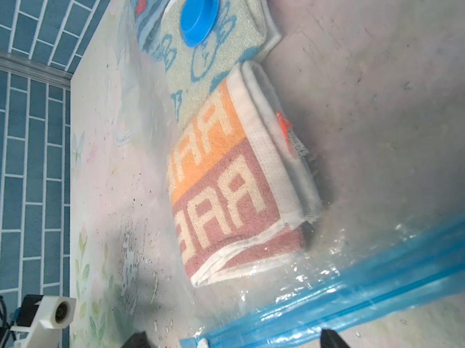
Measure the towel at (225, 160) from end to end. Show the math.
Physical span ≈ 13.8 cm
Endpoints: (204, 101), (265, 269)
Span in the image = √((265 − 204)² + (269 − 101)²) = 179 px
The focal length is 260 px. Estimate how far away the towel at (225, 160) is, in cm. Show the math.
Distance = focal length × physical span ÷ span in the image = 260 × 13.8 ÷ 179 = 20.0 cm
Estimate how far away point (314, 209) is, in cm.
16.8
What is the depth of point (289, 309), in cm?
19.3
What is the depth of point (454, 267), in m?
0.128
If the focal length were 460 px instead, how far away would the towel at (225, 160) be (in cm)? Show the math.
Distance = focal length × physical span ÷ span in the image = 460 × 13.8 ÷ 179 = 35.5 cm
